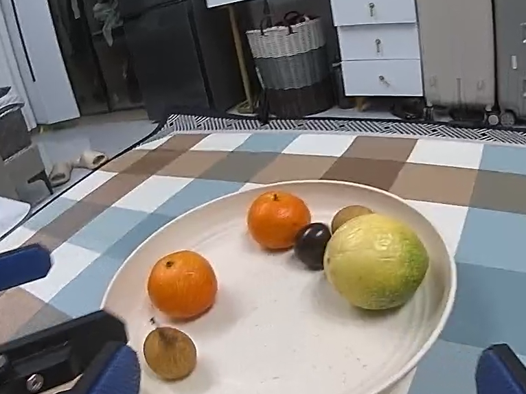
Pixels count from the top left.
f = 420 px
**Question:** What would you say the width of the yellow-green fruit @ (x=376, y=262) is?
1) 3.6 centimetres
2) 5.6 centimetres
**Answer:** 2)

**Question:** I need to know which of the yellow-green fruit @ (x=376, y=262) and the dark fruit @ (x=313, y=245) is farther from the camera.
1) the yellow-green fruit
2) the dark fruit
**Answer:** 2)

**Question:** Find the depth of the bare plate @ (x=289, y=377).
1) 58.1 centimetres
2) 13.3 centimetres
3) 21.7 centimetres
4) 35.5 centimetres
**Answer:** 3)

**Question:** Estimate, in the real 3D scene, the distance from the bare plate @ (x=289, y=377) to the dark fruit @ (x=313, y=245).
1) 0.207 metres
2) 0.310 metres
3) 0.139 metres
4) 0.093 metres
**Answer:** 4)

